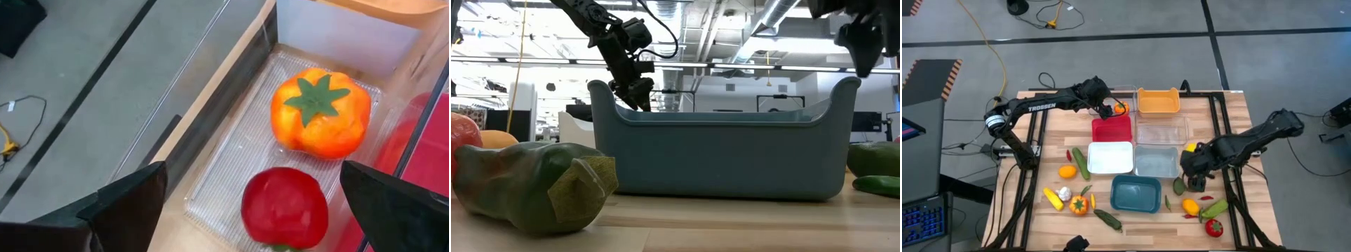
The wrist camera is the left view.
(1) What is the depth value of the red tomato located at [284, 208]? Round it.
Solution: Approximately 17 cm.
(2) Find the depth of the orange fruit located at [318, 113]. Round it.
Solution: Approximately 18 cm.
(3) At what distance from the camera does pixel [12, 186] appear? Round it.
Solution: Approximately 149 cm.
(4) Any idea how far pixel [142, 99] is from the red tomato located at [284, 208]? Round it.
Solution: Approximately 134 cm.
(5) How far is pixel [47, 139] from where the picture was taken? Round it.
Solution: Approximately 152 cm.
